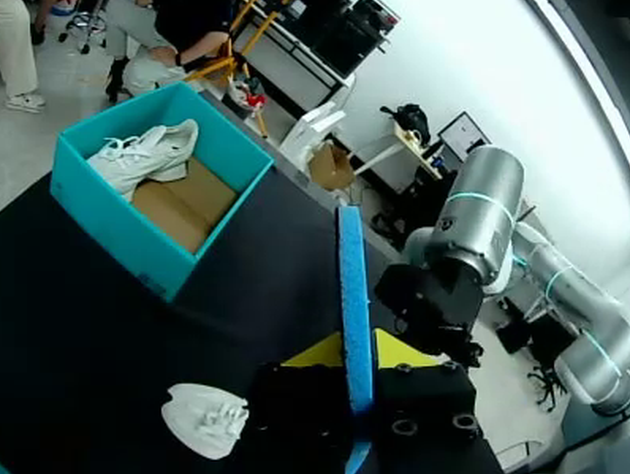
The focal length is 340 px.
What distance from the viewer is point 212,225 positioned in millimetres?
692

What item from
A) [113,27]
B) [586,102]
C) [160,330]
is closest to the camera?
[160,330]

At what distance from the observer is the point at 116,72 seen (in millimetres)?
1539

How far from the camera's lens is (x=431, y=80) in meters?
2.656

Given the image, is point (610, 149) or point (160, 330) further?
point (610, 149)

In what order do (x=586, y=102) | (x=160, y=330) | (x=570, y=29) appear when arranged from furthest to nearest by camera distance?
(x=586, y=102), (x=570, y=29), (x=160, y=330)

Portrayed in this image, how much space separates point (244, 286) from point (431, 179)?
2.322 m

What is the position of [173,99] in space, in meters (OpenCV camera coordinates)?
(-0.343, -0.308, 0.687)

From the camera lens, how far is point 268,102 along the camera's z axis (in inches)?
119.83

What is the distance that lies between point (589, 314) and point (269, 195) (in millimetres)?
806

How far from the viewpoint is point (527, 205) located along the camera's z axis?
3.073 metres

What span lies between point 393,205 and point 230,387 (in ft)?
10.617

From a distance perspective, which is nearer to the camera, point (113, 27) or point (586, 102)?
point (113, 27)

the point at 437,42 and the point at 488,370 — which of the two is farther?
the point at 488,370

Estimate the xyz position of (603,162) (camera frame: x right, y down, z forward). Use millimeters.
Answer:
(3155, -753, 2598)

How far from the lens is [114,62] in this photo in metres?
1.503

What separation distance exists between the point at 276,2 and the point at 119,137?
2.227m

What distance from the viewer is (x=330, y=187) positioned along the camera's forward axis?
104.82 inches

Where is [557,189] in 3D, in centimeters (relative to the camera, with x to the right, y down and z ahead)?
(263.6, -47.0, 292.9)

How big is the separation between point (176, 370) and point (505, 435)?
9.765ft

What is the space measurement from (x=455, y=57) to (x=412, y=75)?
17.12 inches

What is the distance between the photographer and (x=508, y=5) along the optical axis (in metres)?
2.067

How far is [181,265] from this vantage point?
0.454m
